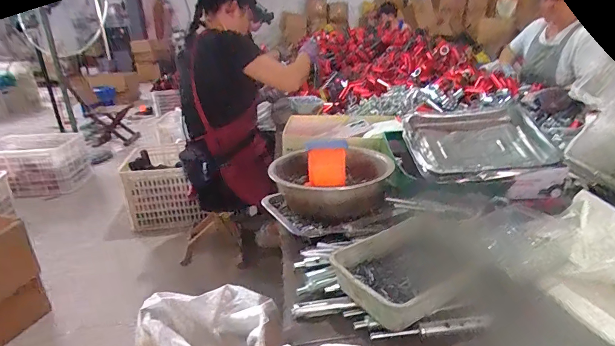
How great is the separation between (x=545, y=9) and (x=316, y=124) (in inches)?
67.77

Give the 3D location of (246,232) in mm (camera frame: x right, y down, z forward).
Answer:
(-270, 265, 1648)

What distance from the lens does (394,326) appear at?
409 mm

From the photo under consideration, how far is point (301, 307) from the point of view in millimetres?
461

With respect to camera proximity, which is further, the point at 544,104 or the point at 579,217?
the point at 544,104

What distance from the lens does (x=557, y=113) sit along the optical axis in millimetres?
1100

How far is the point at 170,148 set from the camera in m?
2.18

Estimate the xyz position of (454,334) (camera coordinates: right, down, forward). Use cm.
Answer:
(17.0, 18.7, 42.7)

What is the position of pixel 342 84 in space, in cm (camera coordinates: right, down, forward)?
(16.1, -40.7, 171.3)

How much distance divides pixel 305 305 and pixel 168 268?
1.58 meters

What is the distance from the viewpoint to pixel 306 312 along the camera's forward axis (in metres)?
0.46

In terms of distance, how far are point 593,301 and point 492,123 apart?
40.8 centimetres

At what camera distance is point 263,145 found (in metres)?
1.56

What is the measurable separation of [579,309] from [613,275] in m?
0.06

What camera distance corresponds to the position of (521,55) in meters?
2.16

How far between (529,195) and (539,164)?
86mm

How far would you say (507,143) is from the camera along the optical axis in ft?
2.42

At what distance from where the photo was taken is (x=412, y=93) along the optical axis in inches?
47.23

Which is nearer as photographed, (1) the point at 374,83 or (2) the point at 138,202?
(1) the point at 374,83

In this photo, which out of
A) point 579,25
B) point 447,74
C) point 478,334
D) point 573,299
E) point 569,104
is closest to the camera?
point 478,334

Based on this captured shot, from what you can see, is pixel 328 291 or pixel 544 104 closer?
pixel 328 291

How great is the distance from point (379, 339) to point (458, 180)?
36.1cm

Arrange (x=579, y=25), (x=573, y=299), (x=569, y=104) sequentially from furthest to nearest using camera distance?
1. (x=579, y=25)
2. (x=569, y=104)
3. (x=573, y=299)
